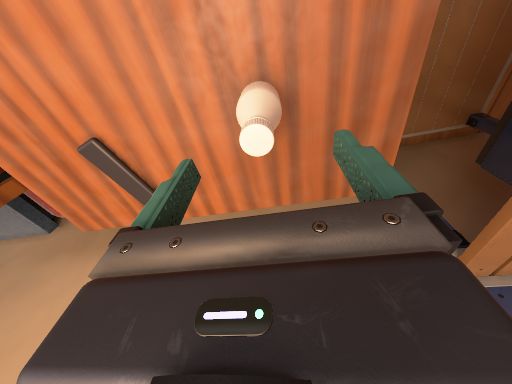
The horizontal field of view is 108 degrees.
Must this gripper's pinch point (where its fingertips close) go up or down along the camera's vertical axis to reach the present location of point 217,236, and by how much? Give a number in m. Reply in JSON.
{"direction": "down", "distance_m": 0.044}

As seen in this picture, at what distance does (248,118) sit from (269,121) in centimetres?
2.3

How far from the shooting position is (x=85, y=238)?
1095 mm

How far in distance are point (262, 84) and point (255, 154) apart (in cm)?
11.3

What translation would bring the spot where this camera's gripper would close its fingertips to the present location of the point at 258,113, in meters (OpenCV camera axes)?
(-0.001, -0.054, 0.047)

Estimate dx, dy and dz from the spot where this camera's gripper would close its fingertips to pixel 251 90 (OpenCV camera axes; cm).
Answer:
(-0.9, -9.3, 7.3)

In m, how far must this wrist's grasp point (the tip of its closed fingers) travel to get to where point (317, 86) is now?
0.183

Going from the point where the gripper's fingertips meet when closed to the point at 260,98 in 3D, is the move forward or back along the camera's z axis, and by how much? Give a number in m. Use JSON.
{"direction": "forward", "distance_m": 0.061}

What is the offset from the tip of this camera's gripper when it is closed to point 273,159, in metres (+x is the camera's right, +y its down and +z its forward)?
(0.028, -0.031, 0.189)

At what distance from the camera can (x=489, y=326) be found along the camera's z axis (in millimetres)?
34

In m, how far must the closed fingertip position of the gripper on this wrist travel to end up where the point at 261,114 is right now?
0.071

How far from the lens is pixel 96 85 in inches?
10.67

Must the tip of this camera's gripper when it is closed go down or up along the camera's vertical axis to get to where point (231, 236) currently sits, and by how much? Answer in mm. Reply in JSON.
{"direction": "down", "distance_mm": 44}

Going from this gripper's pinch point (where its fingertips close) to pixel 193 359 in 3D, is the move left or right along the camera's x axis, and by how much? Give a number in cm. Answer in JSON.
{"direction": "left", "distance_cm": 1.7}

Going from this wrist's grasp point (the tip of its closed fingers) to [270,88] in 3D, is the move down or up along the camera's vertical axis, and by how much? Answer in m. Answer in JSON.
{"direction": "up", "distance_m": 0.103}

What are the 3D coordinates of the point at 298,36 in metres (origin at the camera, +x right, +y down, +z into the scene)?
(0.052, -0.190, 0.228)

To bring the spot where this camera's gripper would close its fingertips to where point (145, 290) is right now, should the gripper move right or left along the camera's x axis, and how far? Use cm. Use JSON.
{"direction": "left", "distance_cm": 3.6}

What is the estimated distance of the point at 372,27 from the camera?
22.0cm

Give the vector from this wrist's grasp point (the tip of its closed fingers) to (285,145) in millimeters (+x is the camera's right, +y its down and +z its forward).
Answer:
(47, -51, 170)

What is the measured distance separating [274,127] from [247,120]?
0.160ft
